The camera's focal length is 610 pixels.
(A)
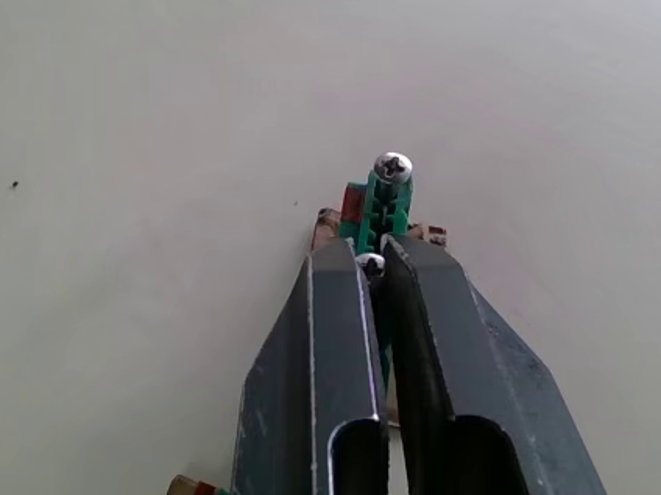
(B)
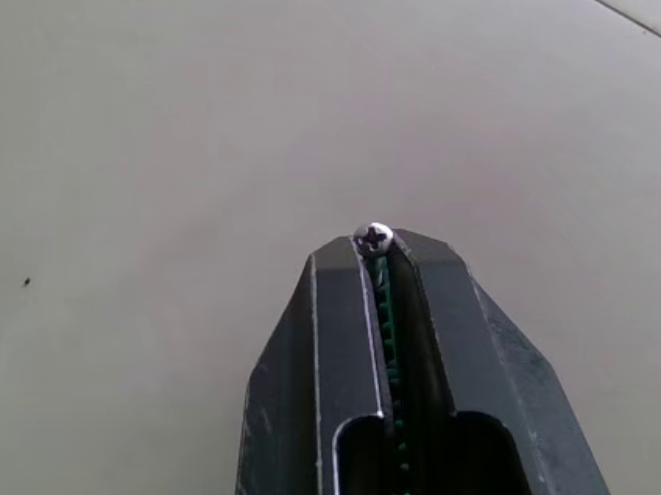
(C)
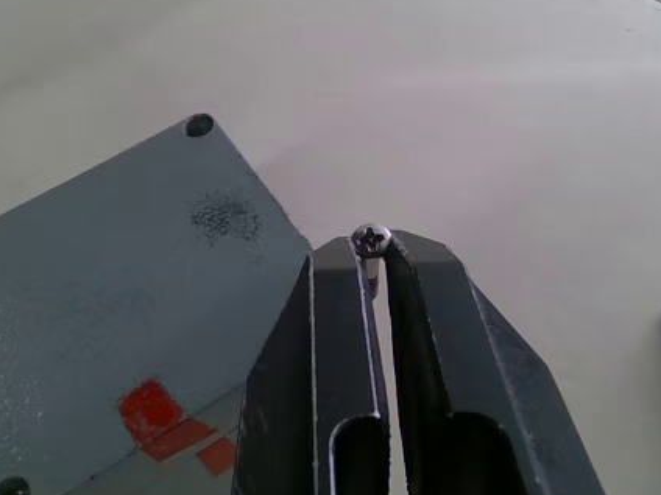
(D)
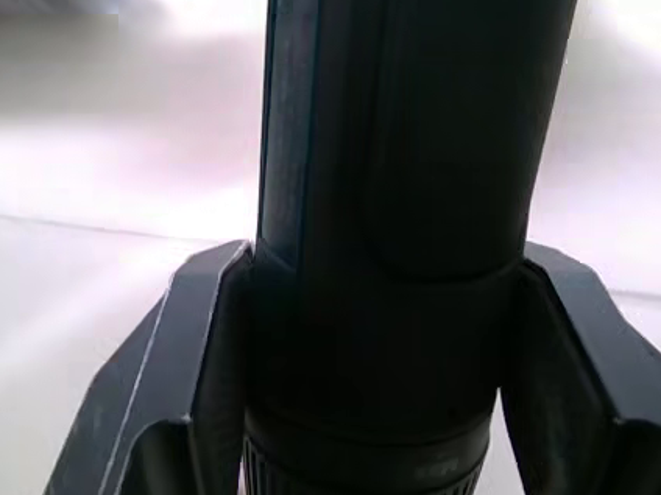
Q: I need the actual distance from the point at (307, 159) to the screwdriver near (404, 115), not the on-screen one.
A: about 1.2 centimetres
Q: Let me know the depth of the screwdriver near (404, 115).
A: about 6.3 centimetres
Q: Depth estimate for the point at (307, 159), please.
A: about 6.7 centimetres
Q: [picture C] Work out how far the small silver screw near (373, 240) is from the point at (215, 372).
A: about 3.6 centimetres
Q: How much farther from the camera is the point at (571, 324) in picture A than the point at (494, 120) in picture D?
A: 3.8 centimetres
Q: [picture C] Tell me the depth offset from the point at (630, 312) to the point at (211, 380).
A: about -5.7 centimetres
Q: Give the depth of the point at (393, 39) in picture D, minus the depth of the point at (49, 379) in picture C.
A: -5.1 centimetres
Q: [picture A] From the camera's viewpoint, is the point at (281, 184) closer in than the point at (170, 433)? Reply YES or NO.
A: NO
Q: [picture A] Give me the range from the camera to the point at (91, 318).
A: about 11.0 centimetres
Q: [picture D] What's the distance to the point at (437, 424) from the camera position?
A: about 7.8 centimetres
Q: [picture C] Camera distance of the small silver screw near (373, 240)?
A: about 11.0 centimetres
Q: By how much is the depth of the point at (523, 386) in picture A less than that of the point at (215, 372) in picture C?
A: 4.3 centimetres
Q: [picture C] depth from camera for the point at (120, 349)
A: about 11.3 centimetres
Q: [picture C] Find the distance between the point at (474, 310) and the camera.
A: about 7.3 centimetres
